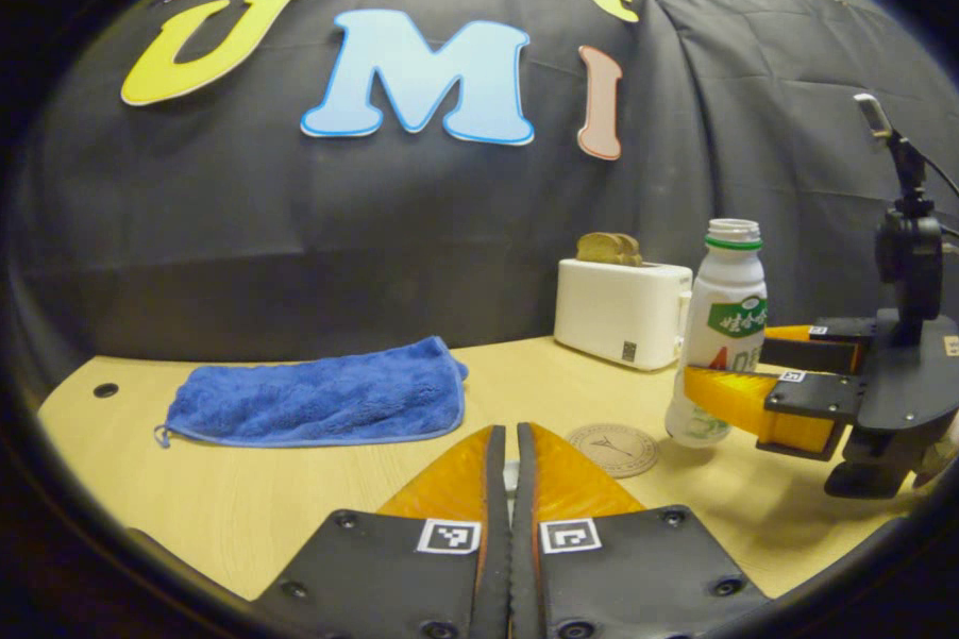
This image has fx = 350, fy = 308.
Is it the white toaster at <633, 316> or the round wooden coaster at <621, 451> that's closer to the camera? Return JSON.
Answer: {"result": "round wooden coaster"}
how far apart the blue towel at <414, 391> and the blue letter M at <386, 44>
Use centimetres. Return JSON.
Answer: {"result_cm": 62.6}
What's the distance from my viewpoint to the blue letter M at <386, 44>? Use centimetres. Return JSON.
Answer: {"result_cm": 43.1}
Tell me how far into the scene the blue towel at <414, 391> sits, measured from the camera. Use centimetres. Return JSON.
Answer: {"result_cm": 36.2}
